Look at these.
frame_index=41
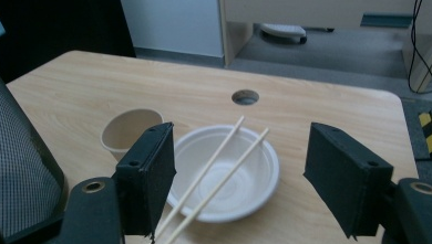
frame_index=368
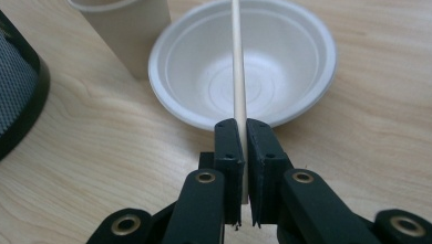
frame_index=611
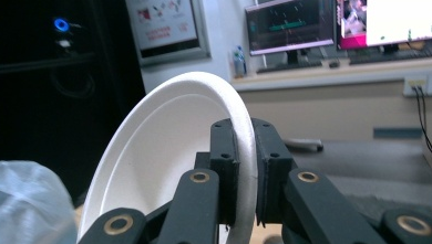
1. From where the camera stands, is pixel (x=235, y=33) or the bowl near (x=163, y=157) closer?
bowl near (x=163, y=157)
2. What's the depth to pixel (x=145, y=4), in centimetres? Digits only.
159.3
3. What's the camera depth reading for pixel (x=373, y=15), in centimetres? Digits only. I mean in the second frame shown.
24.4
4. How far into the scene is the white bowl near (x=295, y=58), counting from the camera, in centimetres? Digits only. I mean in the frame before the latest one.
20.1
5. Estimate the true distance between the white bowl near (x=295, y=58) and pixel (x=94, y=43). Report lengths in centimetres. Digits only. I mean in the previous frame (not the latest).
22.4
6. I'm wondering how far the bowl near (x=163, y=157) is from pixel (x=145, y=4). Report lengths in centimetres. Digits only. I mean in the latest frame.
165.1
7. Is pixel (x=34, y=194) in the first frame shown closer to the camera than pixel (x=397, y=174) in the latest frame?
yes
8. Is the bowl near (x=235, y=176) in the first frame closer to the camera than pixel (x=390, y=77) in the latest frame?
yes
